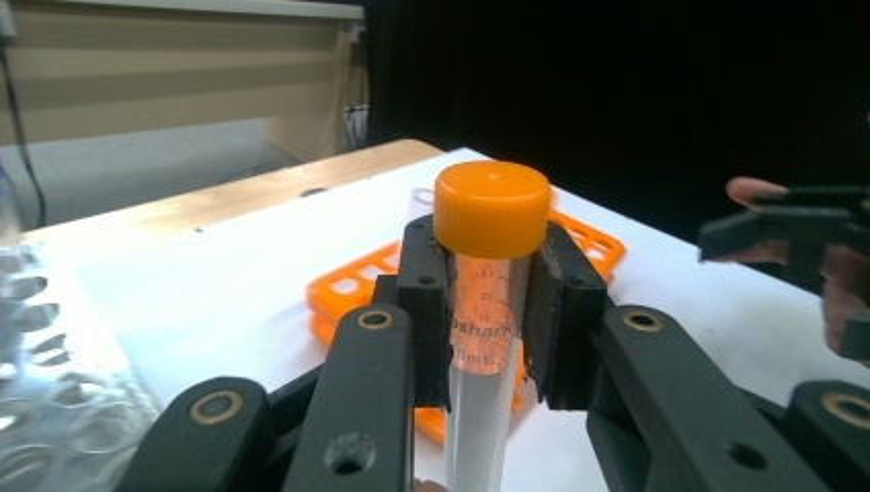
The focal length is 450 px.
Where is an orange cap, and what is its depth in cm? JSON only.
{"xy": [491, 210], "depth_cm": 8.3}
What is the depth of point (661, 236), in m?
0.506
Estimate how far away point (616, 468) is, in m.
0.066
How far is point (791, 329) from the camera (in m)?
0.390
